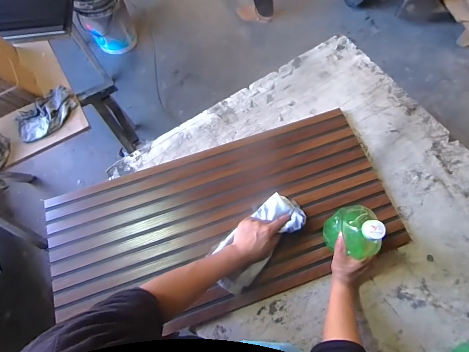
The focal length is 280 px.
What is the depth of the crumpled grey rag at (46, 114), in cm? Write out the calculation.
Edges: (18, 132), (74, 97)
Actual size ≈ 24.1 cm
Size in pixels = sqrt((74 - 18)^2 + (132 - 97)^2) = 66 px
Depth = focal length * actual size / size in pixels = 280 * 24.1 / 66 = 102.2 cm
